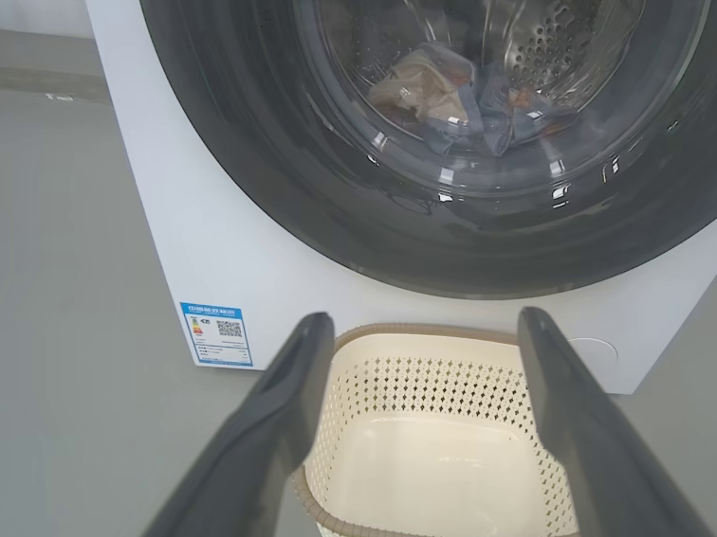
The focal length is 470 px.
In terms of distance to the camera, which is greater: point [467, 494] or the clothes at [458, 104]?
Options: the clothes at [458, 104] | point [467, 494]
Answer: point [467, 494]
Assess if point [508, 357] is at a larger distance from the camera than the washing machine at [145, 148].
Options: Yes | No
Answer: Yes
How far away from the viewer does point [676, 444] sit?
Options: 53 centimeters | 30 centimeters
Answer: 53 centimeters
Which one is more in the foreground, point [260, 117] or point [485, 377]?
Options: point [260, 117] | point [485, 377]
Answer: point [260, 117]
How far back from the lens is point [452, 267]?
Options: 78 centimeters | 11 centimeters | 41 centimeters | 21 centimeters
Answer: 41 centimeters
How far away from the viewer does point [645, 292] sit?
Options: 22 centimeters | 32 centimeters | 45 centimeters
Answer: 45 centimeters
